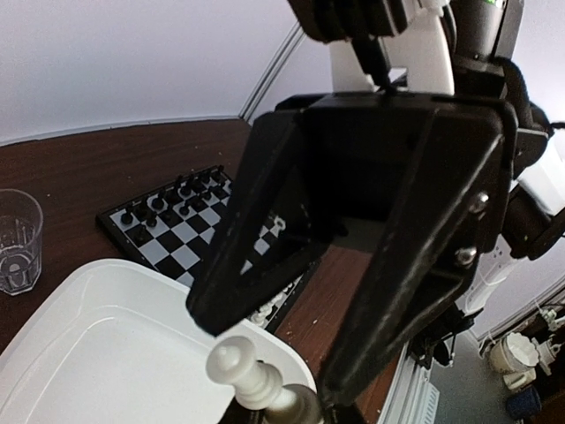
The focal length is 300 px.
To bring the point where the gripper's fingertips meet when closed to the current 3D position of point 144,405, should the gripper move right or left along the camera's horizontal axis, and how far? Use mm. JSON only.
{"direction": "left", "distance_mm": 150}

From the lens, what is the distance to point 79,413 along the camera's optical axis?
19.2 cm

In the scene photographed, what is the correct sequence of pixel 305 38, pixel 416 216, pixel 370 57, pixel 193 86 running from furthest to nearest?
pixel 305 38, pixel 193 86, pixel 370 57, pixel 416 216

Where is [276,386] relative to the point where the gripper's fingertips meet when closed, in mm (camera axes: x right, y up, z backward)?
(-4, 13, 29)

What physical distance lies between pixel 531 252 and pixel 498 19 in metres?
0.336

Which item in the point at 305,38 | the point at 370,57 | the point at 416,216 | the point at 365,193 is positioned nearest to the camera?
the point at 416,216

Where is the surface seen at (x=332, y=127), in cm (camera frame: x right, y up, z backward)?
(1.5, 3.3, -10.1)

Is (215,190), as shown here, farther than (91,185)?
Yes

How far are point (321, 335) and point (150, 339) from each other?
0.862 feet

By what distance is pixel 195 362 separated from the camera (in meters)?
0.304

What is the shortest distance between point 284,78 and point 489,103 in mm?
840

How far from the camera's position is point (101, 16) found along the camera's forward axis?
32.3cm

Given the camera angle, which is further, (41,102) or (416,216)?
(41,102)

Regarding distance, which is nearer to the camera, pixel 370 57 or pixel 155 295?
pixel 370 57

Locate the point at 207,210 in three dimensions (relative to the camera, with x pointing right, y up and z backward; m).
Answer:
(-0.137, 0.016, -0.473)

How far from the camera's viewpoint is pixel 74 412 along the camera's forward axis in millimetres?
189

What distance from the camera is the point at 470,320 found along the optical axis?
1.607 ft

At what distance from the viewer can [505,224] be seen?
35.2cm

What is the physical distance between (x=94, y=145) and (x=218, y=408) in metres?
0.461

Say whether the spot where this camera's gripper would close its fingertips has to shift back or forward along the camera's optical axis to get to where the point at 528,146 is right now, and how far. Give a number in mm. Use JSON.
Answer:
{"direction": "forward", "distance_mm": 52}

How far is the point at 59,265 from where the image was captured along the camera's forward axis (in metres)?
0.279

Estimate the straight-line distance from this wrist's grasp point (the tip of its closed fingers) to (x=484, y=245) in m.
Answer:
0.084

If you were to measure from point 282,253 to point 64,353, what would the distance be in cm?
27.5

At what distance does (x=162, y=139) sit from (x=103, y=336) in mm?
424

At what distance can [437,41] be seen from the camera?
81 millimetres

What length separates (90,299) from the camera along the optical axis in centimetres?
24.8

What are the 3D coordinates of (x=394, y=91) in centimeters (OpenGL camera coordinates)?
(3.9, 4.8, -9.9)
